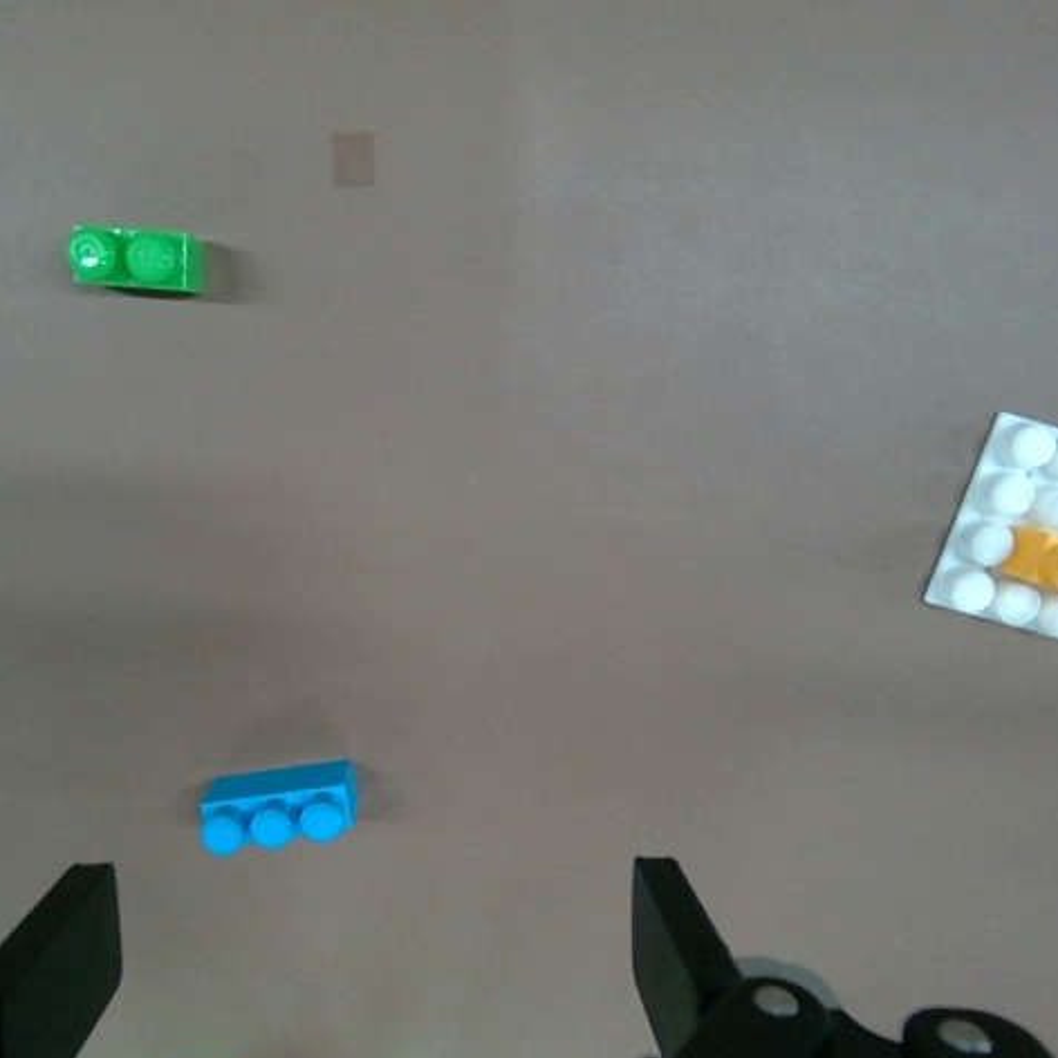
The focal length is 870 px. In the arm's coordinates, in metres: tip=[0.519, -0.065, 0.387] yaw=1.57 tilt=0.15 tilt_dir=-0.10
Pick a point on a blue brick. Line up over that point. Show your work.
Blue brick: at (265, 808)
Going straight down, the gripper lands at: (427, 500)
Offset right in the picture ≈ -0.108 m
Offset up in the picture ≈ -0.191 m
Picture right, in the arm's axes = (cos(yaw), sin(yaw)) = (cos(1.57), sin(1.57)) = (0.001, 1.000)
Picture up, in the arm's axes = (-sin(yaw), cos(yaw)) = (-1.000, 0.001)
Move = offset right × picture right + offset up × picture up = -0.108 × (0.001, 1.000) + (-0.191) × (-1.000, 0.001) = (0.191, -0.108) m
New position = tip + move = (0.519, -0.065) + (0.191, -0.108) = (0.710, -0.173) m
Distance to move = √(0.191² + (-0.108)²) = 0.219 m
Already lined up (within 0.02 m)? 0.219 ≥ 0.02, so no
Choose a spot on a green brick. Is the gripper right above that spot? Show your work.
Green brick: at (110, 256)
Going straight down, the gripper lands at: (427, 500)
Offset right in the picture ≈ -0.165 m
Offset up in the picture ≈ 0.147 m
Picture right, in the arm's axes = (cos(yaw), sin(yaw)) = (cos(1.57), sin(1.57)) = (0.001, 1.000)
Picture up, in the arm's axes = (-sin(yaw), cos(yaw)) = (-1.000, 0.001)
Move = offset right × picture right + offset up × picture up = -0.165 × (0.001, 1.000) + 0.147 × (-1.000, 0.001) = (-0.147, -0.165) m
New position = tip + move = (0.519, -0.065) + (-0.147, -0.165) = (0.372, -0.230) m
Distance to move = √((-0.147)² + (-0.165)²) = 0.221 m
Lined up (within 0.02 m)? 0.221 ≥ 0.02, so no
